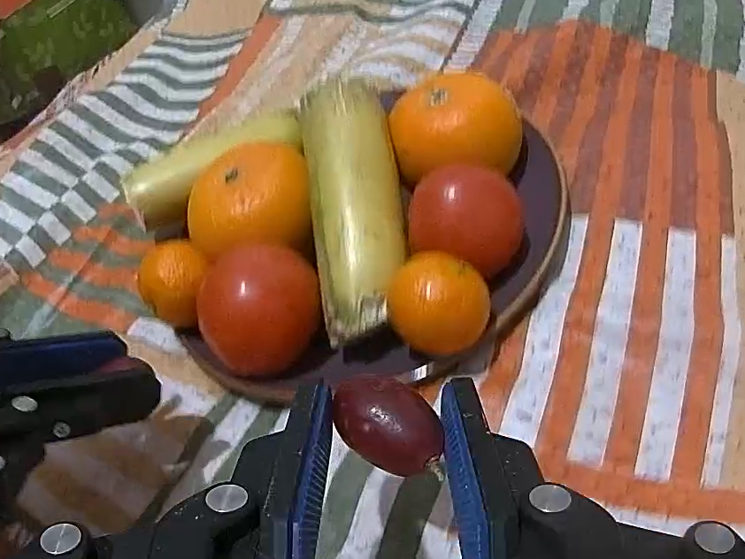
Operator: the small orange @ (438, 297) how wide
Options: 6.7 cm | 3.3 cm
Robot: 3.3 cm
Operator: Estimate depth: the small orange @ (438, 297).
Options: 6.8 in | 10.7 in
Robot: 6.8 in
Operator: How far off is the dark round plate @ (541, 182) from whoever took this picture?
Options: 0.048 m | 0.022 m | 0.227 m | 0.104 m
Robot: 0.227 m
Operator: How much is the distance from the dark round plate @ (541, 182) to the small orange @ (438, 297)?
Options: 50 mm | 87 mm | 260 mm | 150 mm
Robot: 87 mm
